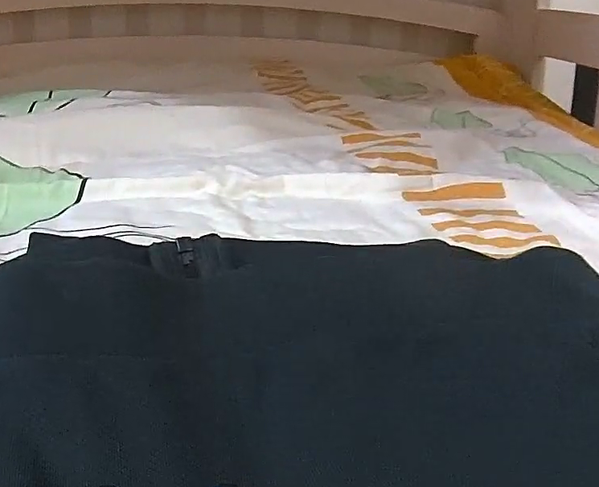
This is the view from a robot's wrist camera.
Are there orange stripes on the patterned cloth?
Yes, the cloth has orange stripes printed on it.
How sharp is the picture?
Somewhat soft and grainy.
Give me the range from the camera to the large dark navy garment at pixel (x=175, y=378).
16.8cm, roughly.
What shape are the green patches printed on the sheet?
They are irregular, rounded shapes, a bit like leaves or blobs.
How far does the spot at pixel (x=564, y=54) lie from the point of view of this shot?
Maybe 112.9cm.
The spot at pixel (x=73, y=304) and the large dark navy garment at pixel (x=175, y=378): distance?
I get 5.5cm.
